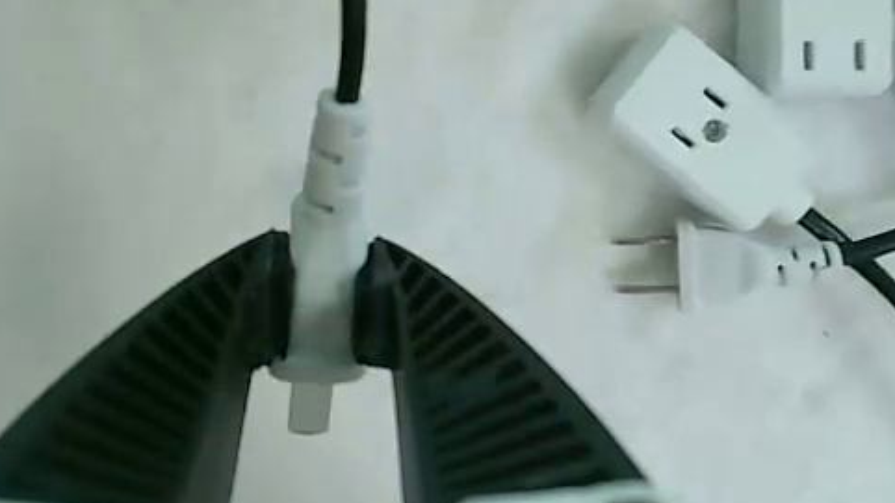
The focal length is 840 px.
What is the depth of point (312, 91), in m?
0.222
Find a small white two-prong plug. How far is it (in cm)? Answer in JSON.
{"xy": [725, 266], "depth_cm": 20.6}
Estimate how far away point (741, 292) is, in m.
0.206
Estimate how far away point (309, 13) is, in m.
0.221
